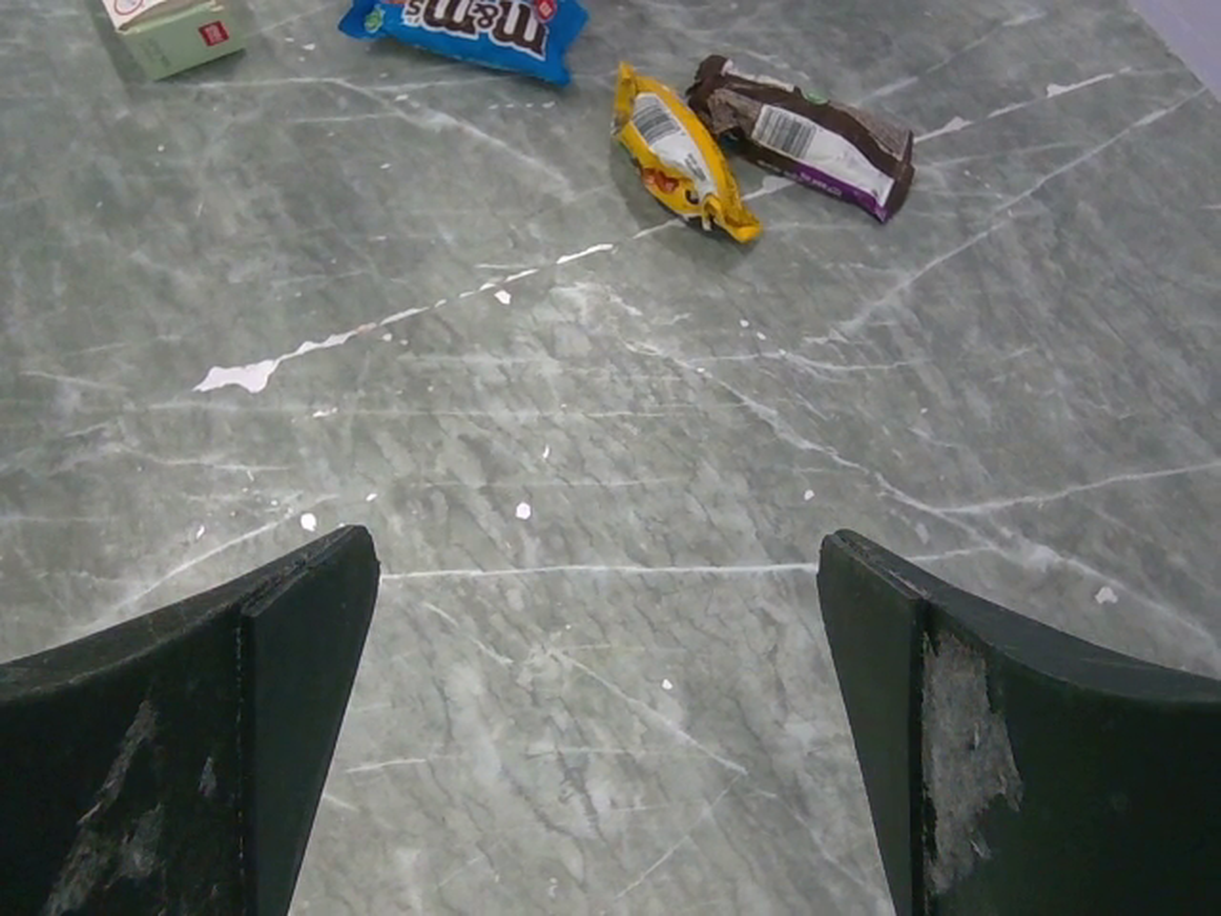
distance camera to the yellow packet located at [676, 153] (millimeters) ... 367
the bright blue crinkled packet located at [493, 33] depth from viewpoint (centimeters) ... 40.8
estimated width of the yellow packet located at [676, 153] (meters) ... 0.039
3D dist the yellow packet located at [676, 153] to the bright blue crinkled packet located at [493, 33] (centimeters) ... 13.4
